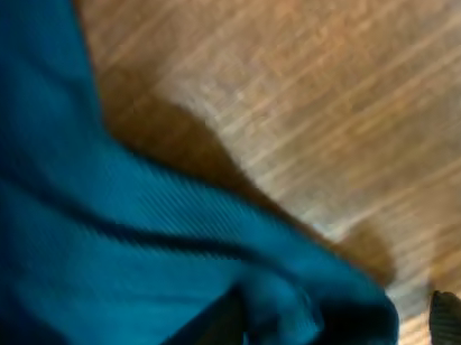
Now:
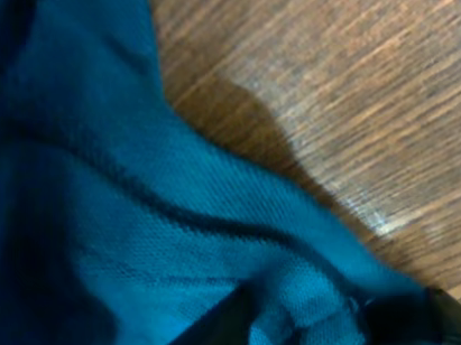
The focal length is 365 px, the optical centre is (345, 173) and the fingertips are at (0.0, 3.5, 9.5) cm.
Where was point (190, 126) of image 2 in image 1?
[128, 146]
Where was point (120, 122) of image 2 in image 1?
[54, 143]
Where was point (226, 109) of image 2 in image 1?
[163, 128]
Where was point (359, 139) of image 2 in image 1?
[293, 153]
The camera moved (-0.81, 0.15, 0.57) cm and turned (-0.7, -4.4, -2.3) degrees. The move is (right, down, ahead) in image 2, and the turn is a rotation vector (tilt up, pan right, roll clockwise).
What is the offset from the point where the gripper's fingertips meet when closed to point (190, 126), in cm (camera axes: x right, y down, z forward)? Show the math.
Match in image 1: (128, 146)
Lens distortion: small
With the camera's turn undone = (128, 146) rotated by (0.7, 4.4, 2.3) degrees = (165, 135)
Disparity in x = 165 − 190 = -25 px
Pixels from centre = 165 − 345 = -180 px
Depth = (focal length × move right − pixels from centre × move ahead) / disparity = (365 × (-0.81) − (-180) × 0.57) / (-25) = (-295.65 − (-102.6)) / (-25) = -193.05 / (-25) = 7.7 cm
Right of the camera = (x − centre x) × depth / focal length = (190 − 345) × 7.7 / 365 = -3.3 cm
Down from the camera = (y − centre y) × depth / focal length = (126 − 173) × 7.7 / 365 = -1.0 cm
From the fingertips = (right, down, depth) − fingertips = (-3.3, -1.0, 7.7) − (0.0, 3.5, 9.5) = (-3.3, -4.5, -1.8) cm
Between the fingers? no
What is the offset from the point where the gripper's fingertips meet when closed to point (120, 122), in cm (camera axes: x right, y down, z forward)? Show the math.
Match in image 1: (54, 143)
Lens distortion: small
With the camera's turn undone = (54, 143) rotated by (0.7, 4.4, 2.3) degrees = (98, 130)
Disparity in x = 98 − 120 = -22 px
Pixels from centre = 98 − 345 = -247 px
Depth = (focal length × move right − pixels from centre × move ahead) / disparity = (365 × (-0.81) − (-247) × 0.57) / (-22) = (-295.65 − (-140.79)) / (-22) = -154.86 / (-22) = 7.0 cm
Right of the camera = (x − centre x) × depth / focal length = (120 − 345) × 7.0 / 365 = -4.3 cm
Down from the camera = (y − centre y) × depth / focal length = (122 − 173) × 7.0 / 365 = -1.0 cm
From the fingertips = (right, down, depth) − fingertips = (-4.3, -1.0, 7.0) − (0.0, 3.5, 9.5) = (-4.3, -4.5, -2.5) cm
Between the fingers? no
